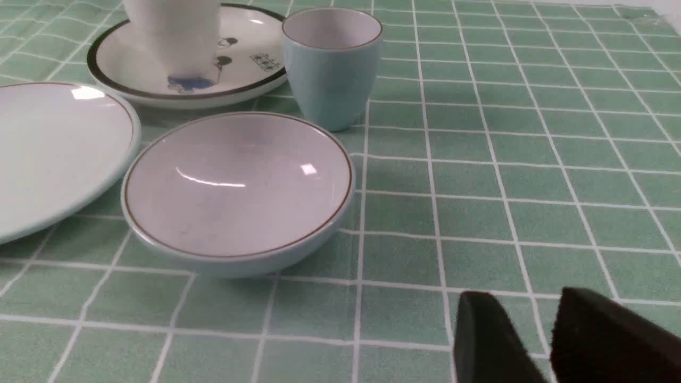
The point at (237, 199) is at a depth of 0.325 metres.
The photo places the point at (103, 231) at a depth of 0.303 metres.
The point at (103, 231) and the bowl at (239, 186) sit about 0.088 metres from each other.
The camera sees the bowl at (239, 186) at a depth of 0.331 metres.
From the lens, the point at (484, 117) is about 0.406 metres away.
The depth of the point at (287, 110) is 0.408 metres.
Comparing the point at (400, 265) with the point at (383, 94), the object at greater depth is the point at (383, 94).
